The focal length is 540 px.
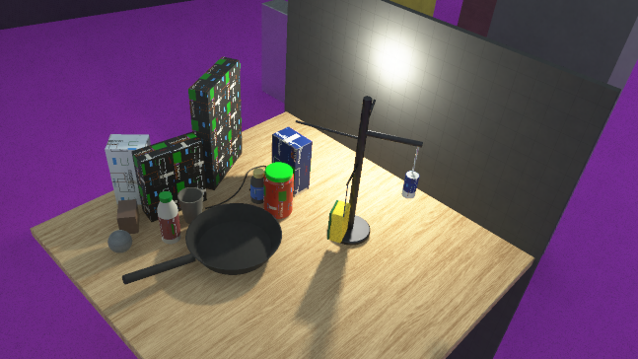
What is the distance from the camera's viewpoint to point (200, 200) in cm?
138.6

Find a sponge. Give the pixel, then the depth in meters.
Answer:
[338, 221], 1.304 meters

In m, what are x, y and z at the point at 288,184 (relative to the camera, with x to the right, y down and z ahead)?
(-0.080, 0.014, 1.397)

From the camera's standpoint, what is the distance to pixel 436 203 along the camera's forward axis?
156.4 cm

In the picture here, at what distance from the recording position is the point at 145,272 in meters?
1.201

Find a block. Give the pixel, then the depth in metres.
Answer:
(128, 216), 1.350 metres

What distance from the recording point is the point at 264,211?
1421 millimetres

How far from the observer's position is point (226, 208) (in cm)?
143.2

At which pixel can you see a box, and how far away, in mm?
(169,171), 1366 mm

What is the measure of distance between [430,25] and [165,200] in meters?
0.785

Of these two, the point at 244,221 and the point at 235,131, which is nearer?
the point at 244,221

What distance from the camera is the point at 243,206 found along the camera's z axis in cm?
143.7

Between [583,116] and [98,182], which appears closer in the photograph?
[583,116]

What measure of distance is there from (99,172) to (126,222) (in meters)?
1.553

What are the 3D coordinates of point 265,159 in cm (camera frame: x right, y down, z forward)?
(-16.7, -6.3, 167.8)

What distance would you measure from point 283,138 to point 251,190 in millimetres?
170

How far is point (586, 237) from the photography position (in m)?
2.624

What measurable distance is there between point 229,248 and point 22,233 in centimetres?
150.1

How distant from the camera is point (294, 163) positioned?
1.468m
